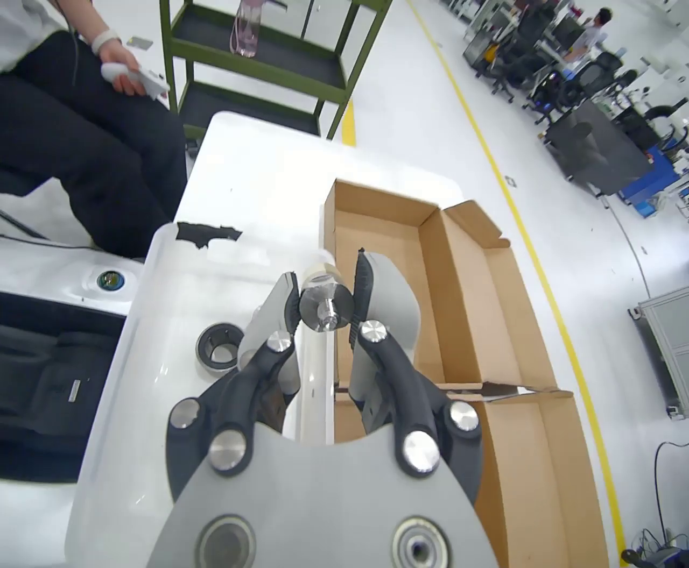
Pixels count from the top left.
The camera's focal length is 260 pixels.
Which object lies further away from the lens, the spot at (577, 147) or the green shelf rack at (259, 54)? the spot at (577, 147)
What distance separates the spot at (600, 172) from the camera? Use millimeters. 2422 mm
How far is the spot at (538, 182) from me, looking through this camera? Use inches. 90.8 in
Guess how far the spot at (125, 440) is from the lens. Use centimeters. 25.3 cm
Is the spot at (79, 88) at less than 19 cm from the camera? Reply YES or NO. NO
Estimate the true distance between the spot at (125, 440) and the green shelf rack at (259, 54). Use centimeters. 122.0 cm
